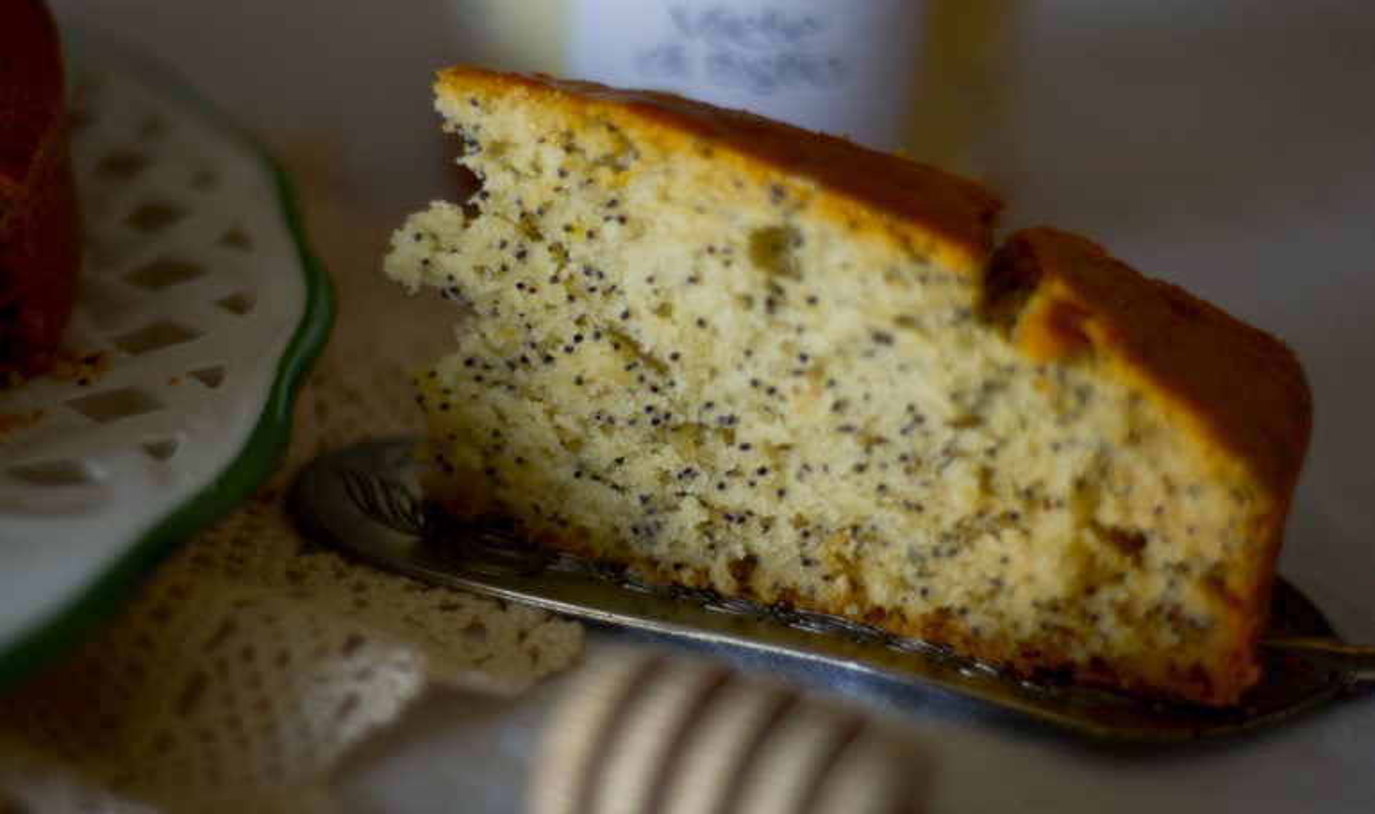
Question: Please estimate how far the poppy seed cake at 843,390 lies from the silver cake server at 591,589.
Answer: Best guess: 4.3 cm.

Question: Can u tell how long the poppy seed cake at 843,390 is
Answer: 11.2 cm, roughly.

